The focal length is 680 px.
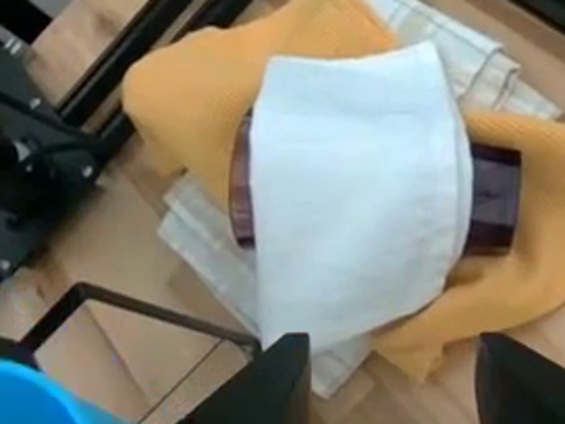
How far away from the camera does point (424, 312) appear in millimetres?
380

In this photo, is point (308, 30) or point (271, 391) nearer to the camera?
point (271, 391)

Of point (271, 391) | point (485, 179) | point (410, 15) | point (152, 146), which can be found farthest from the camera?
point (152, 146)

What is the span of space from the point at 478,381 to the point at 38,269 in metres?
0.548

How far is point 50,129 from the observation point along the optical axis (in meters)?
0.585

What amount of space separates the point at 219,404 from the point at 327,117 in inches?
12.46

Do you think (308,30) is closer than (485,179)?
No

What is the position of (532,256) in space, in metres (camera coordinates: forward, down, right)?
(0.390, 0.026, 0.149)

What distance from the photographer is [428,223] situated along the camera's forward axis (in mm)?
355

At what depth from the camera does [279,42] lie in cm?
51.4

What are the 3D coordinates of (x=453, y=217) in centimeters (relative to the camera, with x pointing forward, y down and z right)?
(35.4, 0.3, 9.2)

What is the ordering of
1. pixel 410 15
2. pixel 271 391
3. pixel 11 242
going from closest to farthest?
pixel 271 391, pixel 410 15, pixel 11 242

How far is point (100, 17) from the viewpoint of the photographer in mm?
666

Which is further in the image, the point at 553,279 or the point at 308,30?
the point at 308,30

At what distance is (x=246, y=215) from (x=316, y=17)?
19.3 centimetres

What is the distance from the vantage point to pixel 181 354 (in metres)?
0.501

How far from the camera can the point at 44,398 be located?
0.188m

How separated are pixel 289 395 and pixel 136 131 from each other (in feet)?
1.752

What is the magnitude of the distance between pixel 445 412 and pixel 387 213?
137 millimetres

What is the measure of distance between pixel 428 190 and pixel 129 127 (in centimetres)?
31.7

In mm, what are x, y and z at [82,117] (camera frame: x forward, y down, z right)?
(612, -82, -173)

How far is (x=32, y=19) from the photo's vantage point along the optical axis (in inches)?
59.80

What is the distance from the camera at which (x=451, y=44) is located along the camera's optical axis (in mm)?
447
